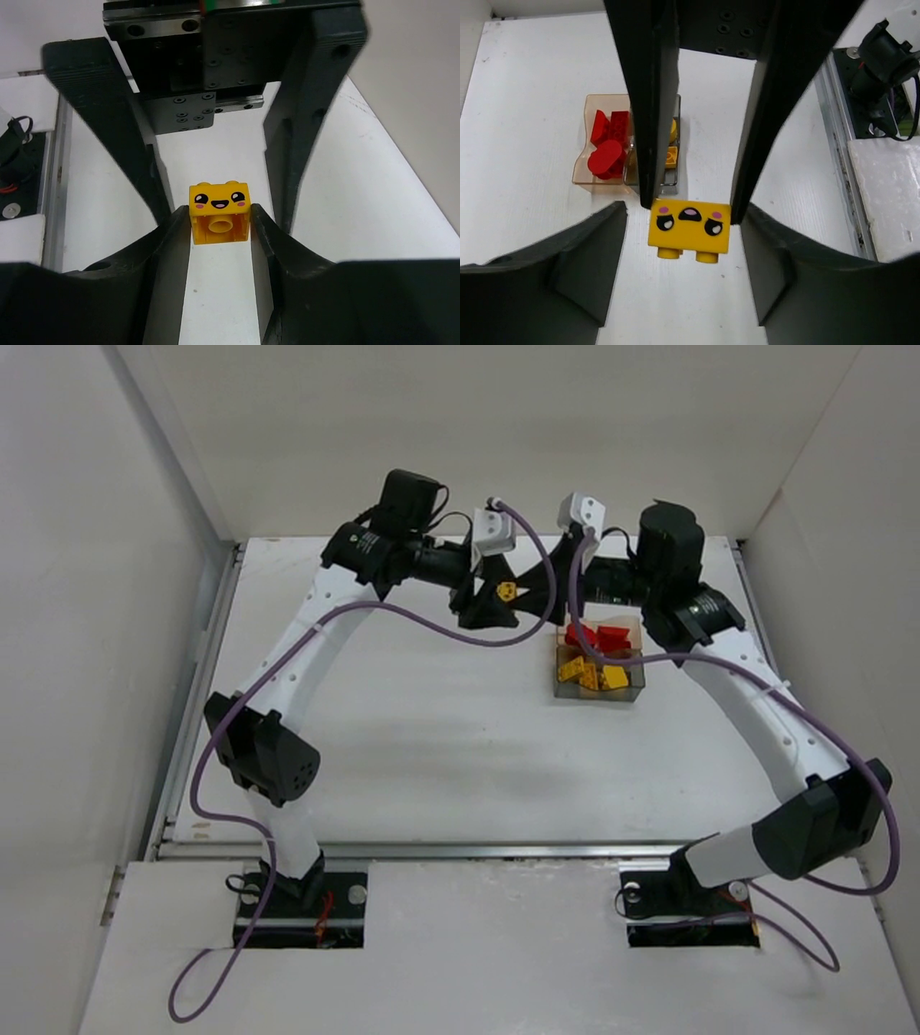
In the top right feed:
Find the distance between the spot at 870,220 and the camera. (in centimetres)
45 centimetres

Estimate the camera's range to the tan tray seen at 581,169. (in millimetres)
447 millimetres

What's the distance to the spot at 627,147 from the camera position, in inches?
20 inches

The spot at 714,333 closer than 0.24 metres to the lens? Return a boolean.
False

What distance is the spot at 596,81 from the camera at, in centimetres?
56 centimetres

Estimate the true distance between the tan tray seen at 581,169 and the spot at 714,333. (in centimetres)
32 centimetres

